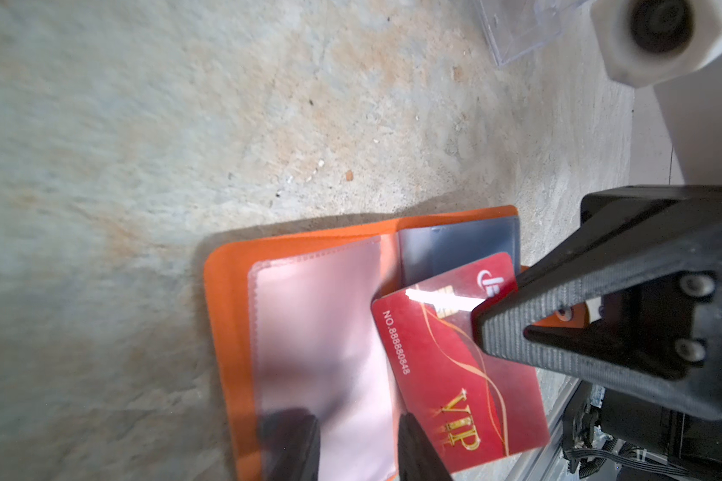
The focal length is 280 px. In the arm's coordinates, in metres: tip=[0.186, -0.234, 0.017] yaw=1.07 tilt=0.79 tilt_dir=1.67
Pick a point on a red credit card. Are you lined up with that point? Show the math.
Red credit card: pixel (472, 397)
Going straight down, the gripper lands at: (338, 419)
Offset right in the image ≈ 0.050 m
Offset up in the image ≈ 0.001 m
Image right, in the arm's axes = (cos(yaw), sin(yaw)) = (cos(1.07), sin(1.07)) = (0.480, 0.877)
Image up, in the arm's axes = (-sin(yaw), cos(yaw)) = (-0.877, 0.480)
Move = offset right × image right + offset up × image up = 0.050 × (0.480, 0.877) + 0.001 × (-0.877, 0.480) = (0.023, 0.044) m
New position = tip + move = (0.186, -0.234) + (0.023, 0.044) = (0.209, -0.190) m
Distance to move = √(0.023² + 0.044²) = 0.050 m
Lined up (within 0.02 m)? 0.050 ≥ 0.02, so no
